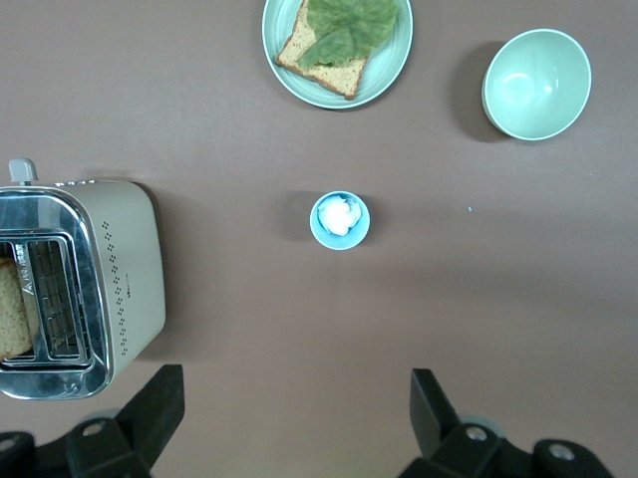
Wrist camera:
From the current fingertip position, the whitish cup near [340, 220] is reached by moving 3.5 cm right, 6.1 cm up and 38.6 cm forward.
